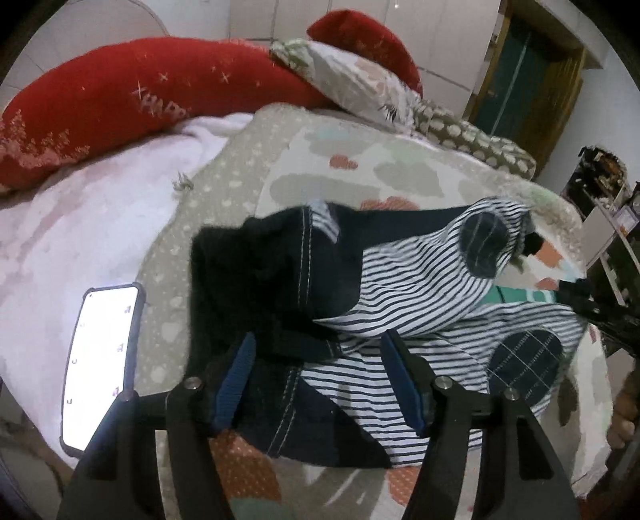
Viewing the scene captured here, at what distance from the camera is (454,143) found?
1.743 feet

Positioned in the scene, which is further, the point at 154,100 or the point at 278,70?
the point at 278,70

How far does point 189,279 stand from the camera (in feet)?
0.636

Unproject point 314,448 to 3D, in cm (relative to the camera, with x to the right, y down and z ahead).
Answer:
(-0.3, 11.5, 12.7)

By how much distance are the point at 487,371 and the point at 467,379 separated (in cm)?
2.4

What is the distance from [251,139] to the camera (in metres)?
0.359

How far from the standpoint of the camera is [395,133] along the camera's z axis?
531mm

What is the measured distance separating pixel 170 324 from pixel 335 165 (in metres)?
0.308

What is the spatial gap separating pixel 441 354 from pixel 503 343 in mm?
72

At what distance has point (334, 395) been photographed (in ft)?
0.487

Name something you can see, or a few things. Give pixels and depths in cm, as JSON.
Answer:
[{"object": "pants", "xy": [400, 288], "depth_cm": 19.6}, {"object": "heart-print quilt", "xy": [255, 168], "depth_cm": 31.0}]

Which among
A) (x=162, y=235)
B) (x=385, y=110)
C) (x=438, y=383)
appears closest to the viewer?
(x=438, y=383)

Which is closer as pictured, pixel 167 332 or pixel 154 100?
pixel 167 332

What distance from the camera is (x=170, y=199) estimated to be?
0.829 ft

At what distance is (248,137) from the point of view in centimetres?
36.0

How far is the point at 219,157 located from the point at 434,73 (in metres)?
2.008

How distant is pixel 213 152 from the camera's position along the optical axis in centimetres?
35.1

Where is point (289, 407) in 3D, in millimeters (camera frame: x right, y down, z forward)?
(-19, 89, 140)
